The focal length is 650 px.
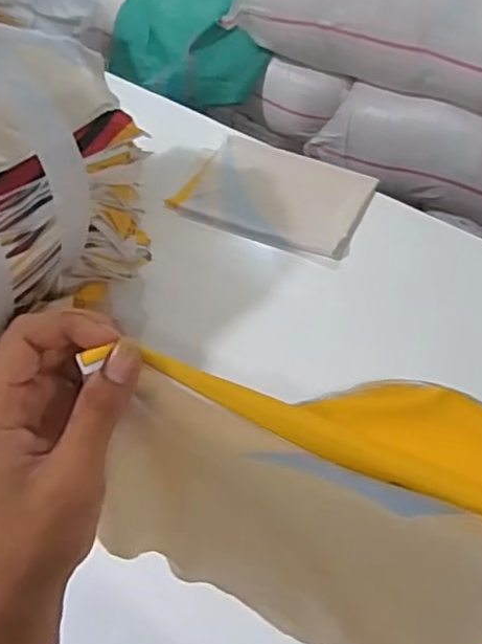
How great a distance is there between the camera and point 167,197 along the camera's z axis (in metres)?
1.103

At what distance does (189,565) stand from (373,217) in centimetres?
68.2

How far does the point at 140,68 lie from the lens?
1.666 metres

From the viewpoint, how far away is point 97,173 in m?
0.842

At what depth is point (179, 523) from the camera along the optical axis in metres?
0.426

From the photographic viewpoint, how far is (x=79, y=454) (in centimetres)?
29.7

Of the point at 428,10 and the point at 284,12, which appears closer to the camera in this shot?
the point at 428,10

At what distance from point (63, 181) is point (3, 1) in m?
0.797

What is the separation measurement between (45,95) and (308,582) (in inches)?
24.95

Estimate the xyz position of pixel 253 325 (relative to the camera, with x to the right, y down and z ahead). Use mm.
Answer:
(21, 4, 947)

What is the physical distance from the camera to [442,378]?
0.917 m

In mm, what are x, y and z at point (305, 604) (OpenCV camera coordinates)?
(49, 205, 480)

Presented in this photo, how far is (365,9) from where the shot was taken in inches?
49.34

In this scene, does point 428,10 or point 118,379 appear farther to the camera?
point 428,10

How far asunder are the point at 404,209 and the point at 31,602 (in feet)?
2.835

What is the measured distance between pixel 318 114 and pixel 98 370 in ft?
4.319

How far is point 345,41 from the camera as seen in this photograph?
1.329 meters

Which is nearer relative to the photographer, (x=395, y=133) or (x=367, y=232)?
(x=367, y=232)

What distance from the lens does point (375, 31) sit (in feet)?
4.167

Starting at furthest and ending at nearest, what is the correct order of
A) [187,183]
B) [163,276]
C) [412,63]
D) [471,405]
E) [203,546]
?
[412,63] → [187,183] → [163,276] → [471,405] → [203,546]

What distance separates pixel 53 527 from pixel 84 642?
458mm

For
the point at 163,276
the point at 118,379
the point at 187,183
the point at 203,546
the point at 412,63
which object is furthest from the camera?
the point at 412,63

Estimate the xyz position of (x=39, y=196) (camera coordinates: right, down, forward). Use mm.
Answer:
(-232, -148, 795)
